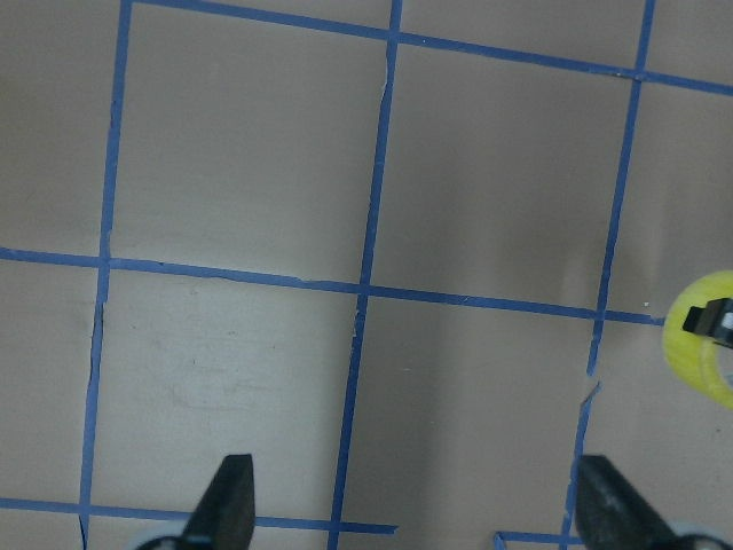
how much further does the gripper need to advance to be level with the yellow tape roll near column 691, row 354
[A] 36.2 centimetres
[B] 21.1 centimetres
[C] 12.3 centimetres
[B]
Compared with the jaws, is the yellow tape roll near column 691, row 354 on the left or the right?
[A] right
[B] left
[A]
